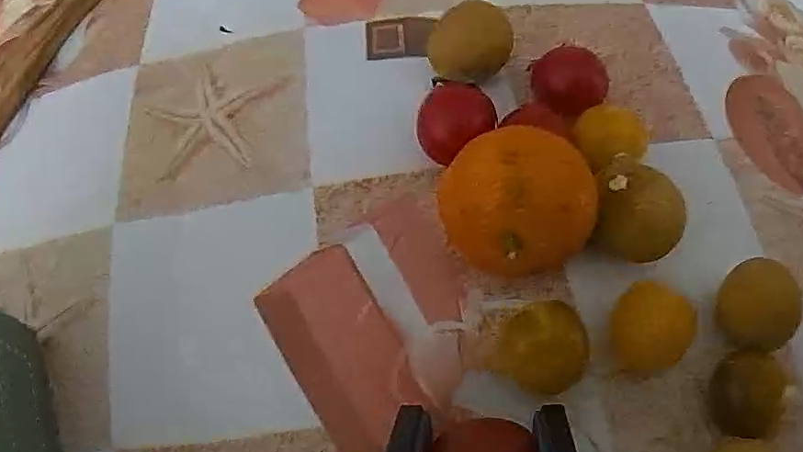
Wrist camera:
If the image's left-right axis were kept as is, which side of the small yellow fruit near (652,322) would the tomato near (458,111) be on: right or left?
Left
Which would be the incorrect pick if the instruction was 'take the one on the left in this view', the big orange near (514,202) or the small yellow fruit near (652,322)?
The small yellow fruit
